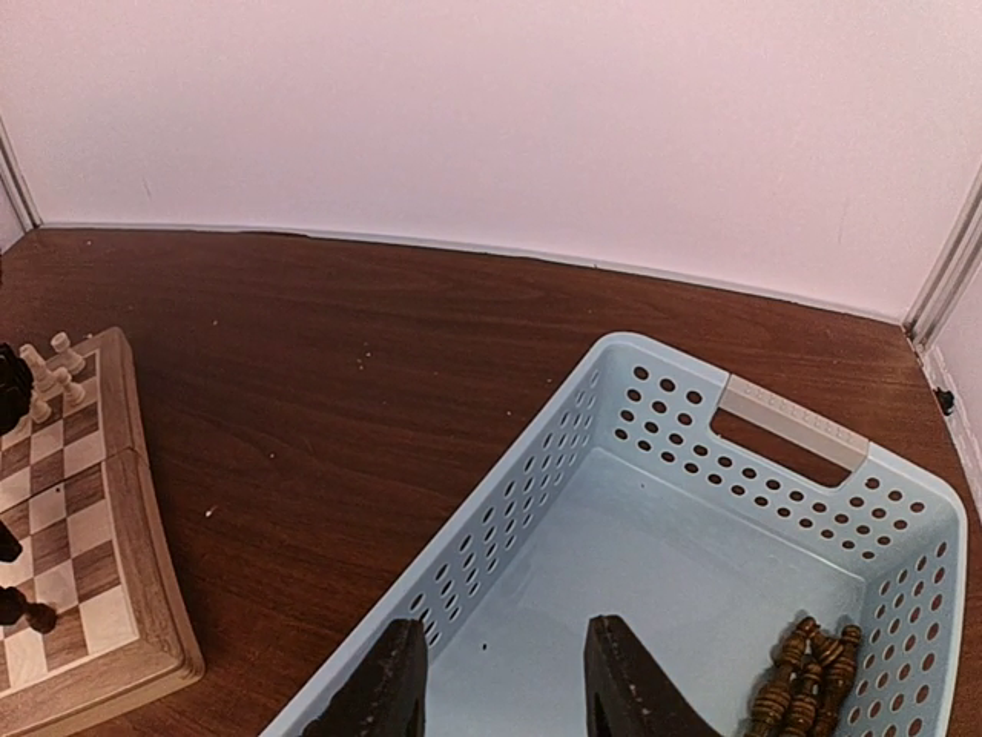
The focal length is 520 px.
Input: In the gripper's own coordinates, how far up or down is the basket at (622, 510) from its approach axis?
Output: 9.5 cm down.
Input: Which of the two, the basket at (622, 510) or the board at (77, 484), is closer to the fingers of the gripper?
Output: The basket.
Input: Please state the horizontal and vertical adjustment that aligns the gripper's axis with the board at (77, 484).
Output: 25.8 cm left; 7.6 cm down.
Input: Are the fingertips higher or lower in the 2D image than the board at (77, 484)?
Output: Lower.
